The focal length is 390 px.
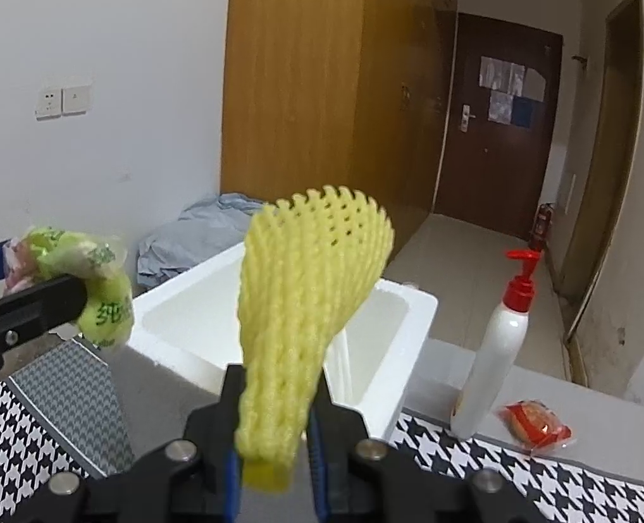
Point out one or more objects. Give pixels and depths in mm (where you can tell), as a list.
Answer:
- foam box (400, 326)
- houndstooth cloth (557, 485): 297 mm
- small red packet (533, 425): 352 mm
- yellow foam fruit net (305, 301)

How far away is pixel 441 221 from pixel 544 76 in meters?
1.79

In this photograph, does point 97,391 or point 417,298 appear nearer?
point 417,298

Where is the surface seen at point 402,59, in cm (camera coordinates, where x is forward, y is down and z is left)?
(168.8, -98.5, -41.5)

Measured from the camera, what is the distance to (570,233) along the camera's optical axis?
2.45 m

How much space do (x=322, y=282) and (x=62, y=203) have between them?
117.2 centimetres

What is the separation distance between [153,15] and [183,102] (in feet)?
1.22

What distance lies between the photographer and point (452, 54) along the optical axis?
313.8 cm

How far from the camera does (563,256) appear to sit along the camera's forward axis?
2500 mm

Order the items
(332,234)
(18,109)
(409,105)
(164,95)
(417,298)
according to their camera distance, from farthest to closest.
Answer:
(409,105) > (164,95) > (18,109) > (417,298) > (332,234)

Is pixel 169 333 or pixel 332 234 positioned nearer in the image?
pixel 332 234

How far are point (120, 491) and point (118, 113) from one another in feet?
4.24

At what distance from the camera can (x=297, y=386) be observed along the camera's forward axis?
0.293ft

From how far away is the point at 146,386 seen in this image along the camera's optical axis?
201 millimetres

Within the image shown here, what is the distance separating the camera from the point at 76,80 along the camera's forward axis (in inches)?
34.61

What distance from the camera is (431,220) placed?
11.840 feet

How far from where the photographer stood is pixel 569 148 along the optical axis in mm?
2883

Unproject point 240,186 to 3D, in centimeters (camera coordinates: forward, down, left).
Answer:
(163.8, -32.6, 34.8)
